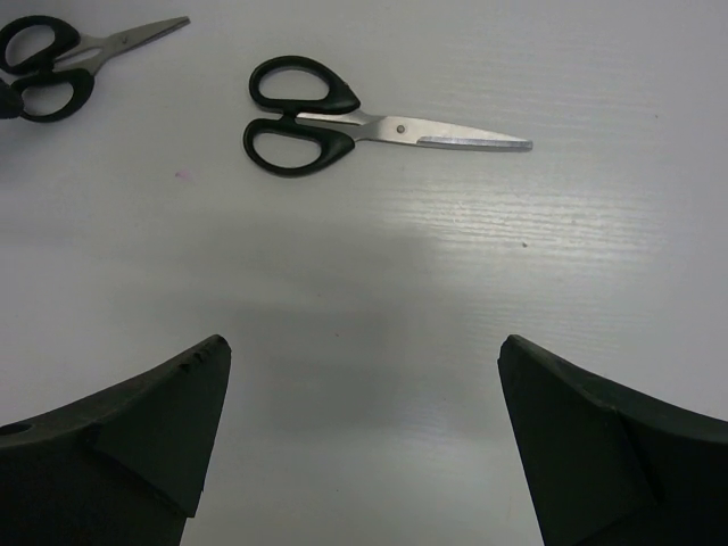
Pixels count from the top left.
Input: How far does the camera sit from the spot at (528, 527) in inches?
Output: 10.0
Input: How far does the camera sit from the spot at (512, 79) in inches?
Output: 9.4
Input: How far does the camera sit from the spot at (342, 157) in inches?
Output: 9.8
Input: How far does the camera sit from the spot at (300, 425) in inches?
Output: 10.3
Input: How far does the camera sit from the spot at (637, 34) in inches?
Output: 9.1
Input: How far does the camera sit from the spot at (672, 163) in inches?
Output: 9.2
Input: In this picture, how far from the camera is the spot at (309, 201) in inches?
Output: 10.0
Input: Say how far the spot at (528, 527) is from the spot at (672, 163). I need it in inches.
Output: 8.5
